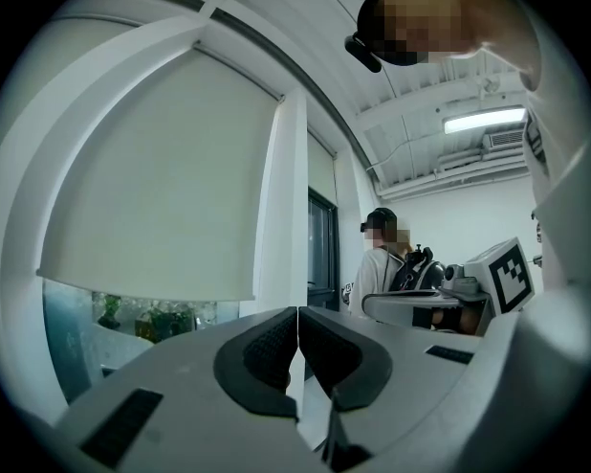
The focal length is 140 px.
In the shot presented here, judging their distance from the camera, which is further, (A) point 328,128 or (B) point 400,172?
(B) point 400,172

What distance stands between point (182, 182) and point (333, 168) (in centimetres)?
139.3

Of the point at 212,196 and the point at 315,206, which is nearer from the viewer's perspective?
the point at 212,196

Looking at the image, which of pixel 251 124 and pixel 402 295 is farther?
pixel 251 124

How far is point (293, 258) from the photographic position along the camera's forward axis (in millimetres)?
503

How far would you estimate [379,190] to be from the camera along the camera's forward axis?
2.190 metres

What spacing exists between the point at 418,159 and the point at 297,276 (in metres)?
2.627

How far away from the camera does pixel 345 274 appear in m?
1.175

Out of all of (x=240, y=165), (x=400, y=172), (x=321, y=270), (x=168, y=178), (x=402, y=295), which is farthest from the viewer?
(x=400, y=172)

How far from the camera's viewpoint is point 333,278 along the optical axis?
3.919 feet

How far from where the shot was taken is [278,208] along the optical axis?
1.961 ft

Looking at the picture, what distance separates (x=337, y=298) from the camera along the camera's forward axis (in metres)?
1.166

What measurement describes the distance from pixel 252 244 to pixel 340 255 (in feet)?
2.858

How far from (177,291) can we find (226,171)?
48.2 cm

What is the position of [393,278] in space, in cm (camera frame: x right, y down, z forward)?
(43.3, 18.4, 55.6)

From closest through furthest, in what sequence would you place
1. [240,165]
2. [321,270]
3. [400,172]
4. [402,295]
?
[402,295] < [240,165] < [321,270] < [400,172]

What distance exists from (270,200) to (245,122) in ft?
1.564

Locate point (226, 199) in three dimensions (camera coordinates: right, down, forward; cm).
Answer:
(-27.2, -14.6, 52.7)

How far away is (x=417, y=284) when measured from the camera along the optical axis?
42.8 centimetres

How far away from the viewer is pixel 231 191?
55.0 centimetres

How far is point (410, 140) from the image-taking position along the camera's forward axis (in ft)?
4.696

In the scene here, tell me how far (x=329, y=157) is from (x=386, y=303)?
1601 mm

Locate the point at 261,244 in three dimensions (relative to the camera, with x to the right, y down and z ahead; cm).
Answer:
(-14.7, 3.5, 61.4)
